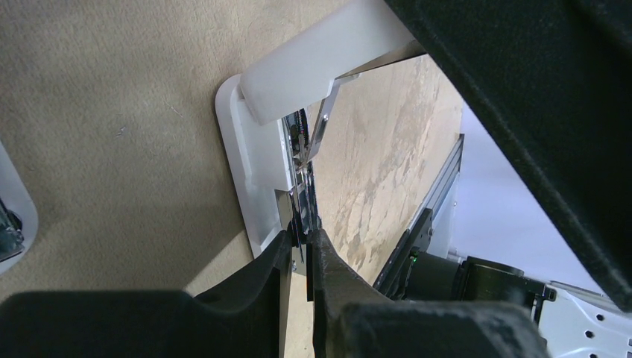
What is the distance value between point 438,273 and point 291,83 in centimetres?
33.9

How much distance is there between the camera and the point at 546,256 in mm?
612

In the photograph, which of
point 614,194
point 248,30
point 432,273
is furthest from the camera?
point 432,273

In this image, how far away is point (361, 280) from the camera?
0.285 ft

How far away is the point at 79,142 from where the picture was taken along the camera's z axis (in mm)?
91

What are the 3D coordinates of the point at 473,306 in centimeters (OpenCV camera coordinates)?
(1.6, 1.3, 3.3)

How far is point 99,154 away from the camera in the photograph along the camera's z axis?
9.6 cm

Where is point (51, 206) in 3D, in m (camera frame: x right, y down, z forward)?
(-0.075, 0.007, 0.088)

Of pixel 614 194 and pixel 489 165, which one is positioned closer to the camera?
pixel 614 194

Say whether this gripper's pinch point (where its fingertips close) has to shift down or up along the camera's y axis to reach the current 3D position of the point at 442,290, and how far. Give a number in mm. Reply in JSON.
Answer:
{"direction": "down", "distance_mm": 98}

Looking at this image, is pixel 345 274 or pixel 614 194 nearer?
pixel 614 194

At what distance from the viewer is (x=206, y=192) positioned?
0.435 feet

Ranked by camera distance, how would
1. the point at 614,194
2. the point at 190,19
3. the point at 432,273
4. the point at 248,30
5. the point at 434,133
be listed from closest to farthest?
1. the point at 614,194
2. the point at 190,19
3. the point at 248,30
4. the point at 432,273
5. the point at 434,133

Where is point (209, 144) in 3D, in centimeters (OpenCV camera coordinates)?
(-4.5, -1.5, 12.9)

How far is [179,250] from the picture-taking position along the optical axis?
5.00 inches

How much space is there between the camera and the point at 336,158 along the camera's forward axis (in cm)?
21.9

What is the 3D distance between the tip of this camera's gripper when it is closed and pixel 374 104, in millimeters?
145

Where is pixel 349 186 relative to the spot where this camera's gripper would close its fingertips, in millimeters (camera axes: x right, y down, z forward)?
(29, -21, 98)

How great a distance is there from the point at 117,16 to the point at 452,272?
1.250 ft

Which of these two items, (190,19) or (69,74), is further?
(190,19)

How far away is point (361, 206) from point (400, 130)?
0.303 ft

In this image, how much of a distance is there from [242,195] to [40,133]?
7.2 centimetres

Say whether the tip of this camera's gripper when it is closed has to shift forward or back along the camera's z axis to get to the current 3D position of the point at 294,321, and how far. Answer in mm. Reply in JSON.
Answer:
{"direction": "forward", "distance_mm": 69}

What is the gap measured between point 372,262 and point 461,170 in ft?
1.260

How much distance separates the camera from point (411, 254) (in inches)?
15.68

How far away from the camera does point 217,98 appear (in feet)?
0.400
